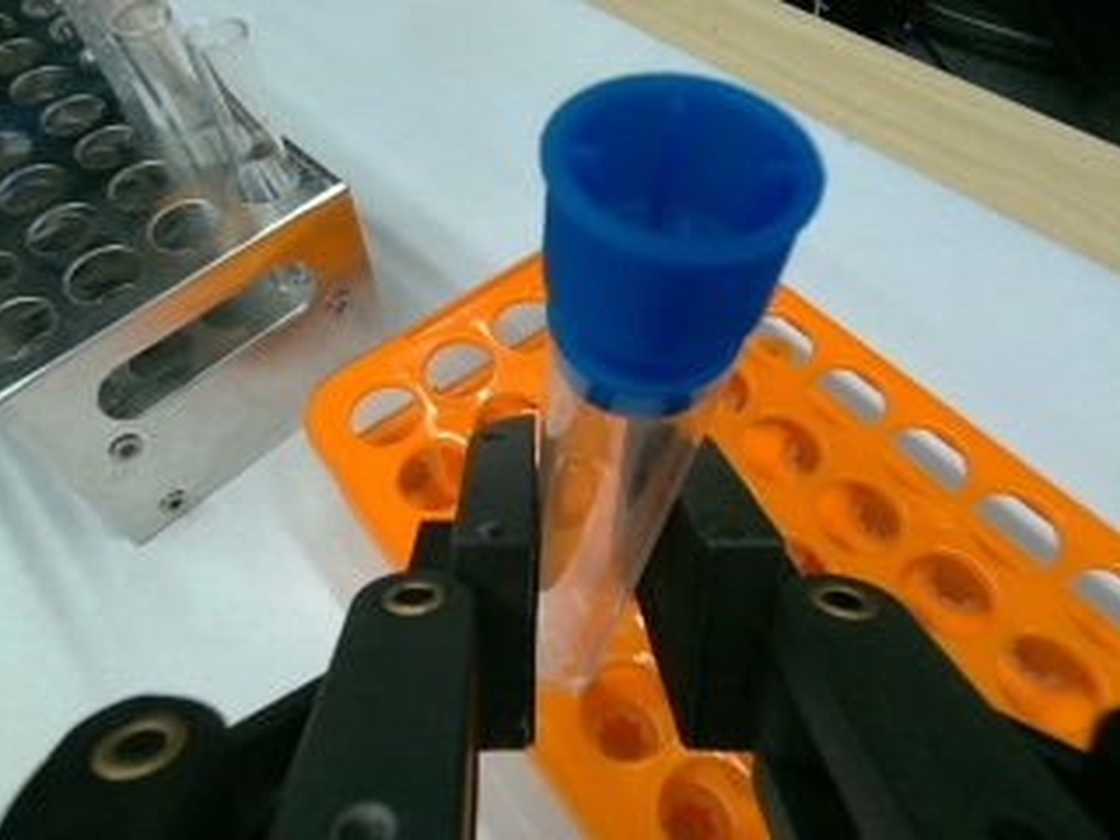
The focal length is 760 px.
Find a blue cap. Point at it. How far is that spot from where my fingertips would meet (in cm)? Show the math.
Where the fingertips would meet: pixel (567, 464), depth ≈ 11.2 cm
Blue cap: pixel (680, 162), depth ≈ 5.0 cm
Forward = object depth - fingertip depth = 5.0 - 11.2 = -6.2 cm
Right of the fingertips ≈ 0.3 cm
Down from the fingertips ≈ -2.3 cm
Distance = √(forward² + right² + down²) = √((-6.2)² + 0.3² + (-2.3)²) = 6.6 cm
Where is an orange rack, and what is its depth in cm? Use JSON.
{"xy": [1076, 631], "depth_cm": 14.9}
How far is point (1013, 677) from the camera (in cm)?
14.8
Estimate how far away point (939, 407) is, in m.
0.178
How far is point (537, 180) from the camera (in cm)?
30.6
